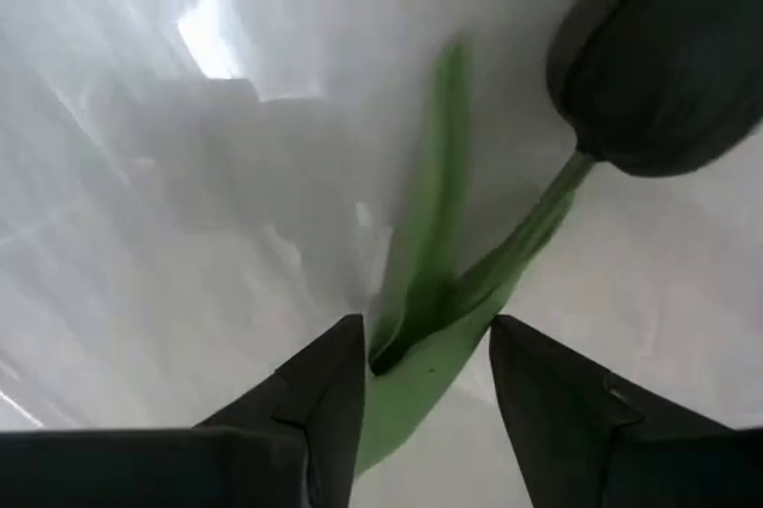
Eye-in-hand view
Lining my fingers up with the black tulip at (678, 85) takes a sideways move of 1.6 in right.
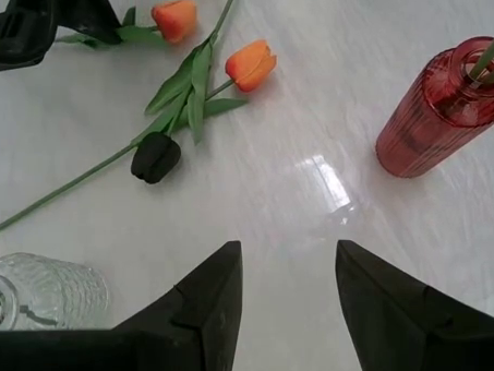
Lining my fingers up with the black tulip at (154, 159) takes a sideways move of 3.8 in left.
